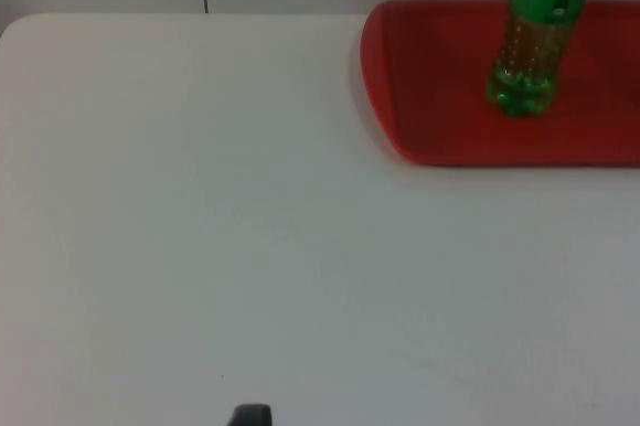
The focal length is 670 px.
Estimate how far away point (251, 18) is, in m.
0.73
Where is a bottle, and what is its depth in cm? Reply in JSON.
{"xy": [543, 13], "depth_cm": 54.0}
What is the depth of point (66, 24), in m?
0.72
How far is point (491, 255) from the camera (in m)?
0.52
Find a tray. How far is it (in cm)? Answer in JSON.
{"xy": [427, 52], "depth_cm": 68.5}
